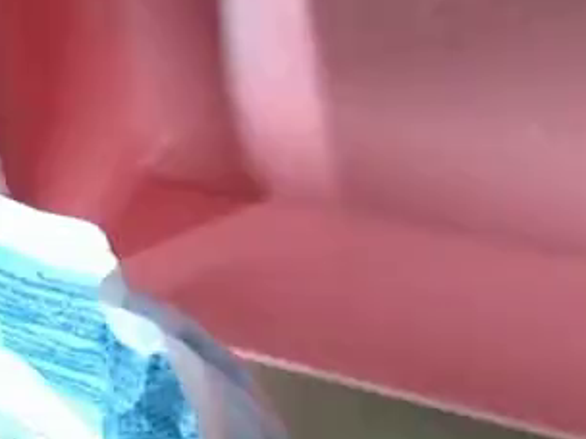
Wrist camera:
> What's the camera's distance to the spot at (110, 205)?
344 mm
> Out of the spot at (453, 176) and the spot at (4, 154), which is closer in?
The spot at (4, 154)
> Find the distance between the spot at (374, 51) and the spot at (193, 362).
214 mm
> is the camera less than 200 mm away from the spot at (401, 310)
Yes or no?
No
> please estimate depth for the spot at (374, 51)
325 mm
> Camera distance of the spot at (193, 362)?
142 mm
